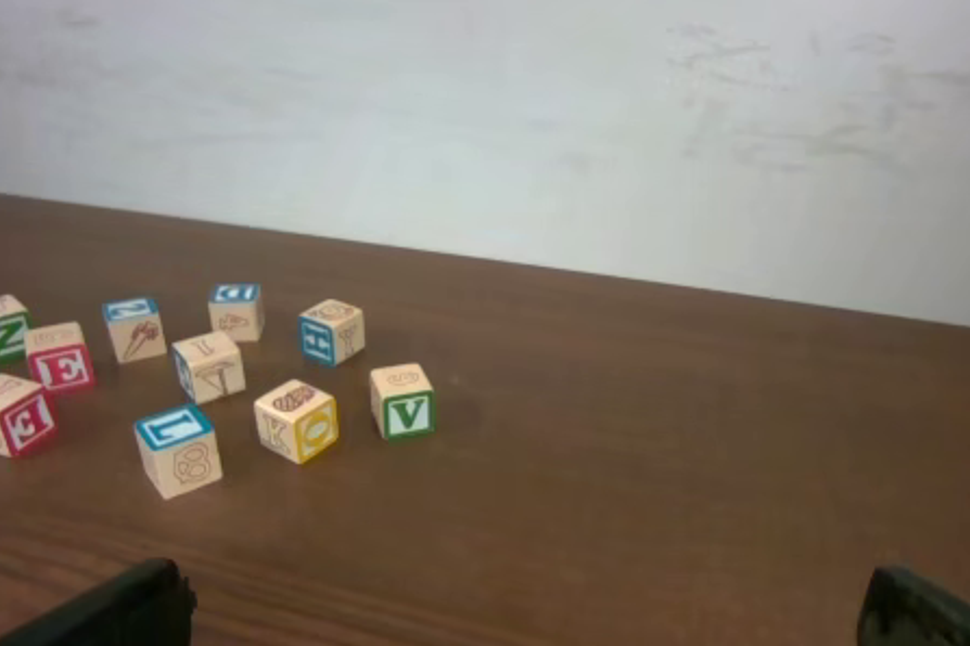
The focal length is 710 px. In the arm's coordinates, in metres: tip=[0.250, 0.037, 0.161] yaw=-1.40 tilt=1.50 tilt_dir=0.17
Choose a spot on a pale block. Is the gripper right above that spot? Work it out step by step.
Pale block: pixel (176, 441)
Spot straight below the gripper: below the image
Offset right in the image: about -0.161 m
Offset up in the image: about 0.208 m
Image right, in the arm's axes = (cos(yaw), sin(yaw)) = (cos(-1.40), sin(-1.40)) = (0.170, -0.985)
Image up, in the arm's axes = (-sin(yaw), cos(yaw)) = (0.985, 0.170)
Move = offset right * image right + offset up * image up = -0.161 * (0.170, -0.985) + 0.208 * (0.985, 0.170) = (0.178, 0.194) m
Target = tip + move = (0.250, 0.037) + (0.178, 0.194) = (0.428, 0.231) m
Distance to move = sqrt(0.178^2 + 0.194^2) = 0.263 m
Lined up (within 0.02 m)? 0.263 >= 0.02, so no
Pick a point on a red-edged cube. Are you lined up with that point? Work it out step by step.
Red-edged cube: pixel (57, 352)
Spot straight below the gripper: below the image
Offset right in the image: about -0.267 m
Offset up in the image: about 0.291 m
Image right, in the arm's axes = (cos(yaw), sin(yaw)) = (cos(-1.40), sin(-1.40)) = (0.170, -0.985)
Image up, in the arm's axes = (-sin(yaw), cos(yaw)) = (0.985, 0.170)
Move = offset right * image right + offset up * image up = -0.267 * (0.170, -0.985) + 0.291 * (0.985, 0.170) = (0.241, 0.312) m
Target = tip + move = (0.250, 0.037) + (0.241, 0.312) = (0.491, 0.349) m
Distance to move = sqrt(0.241^2 + 0.312^2) = 0.394 m
Lined up (within 0.02 m)? 0.394 >= 0.02, so no
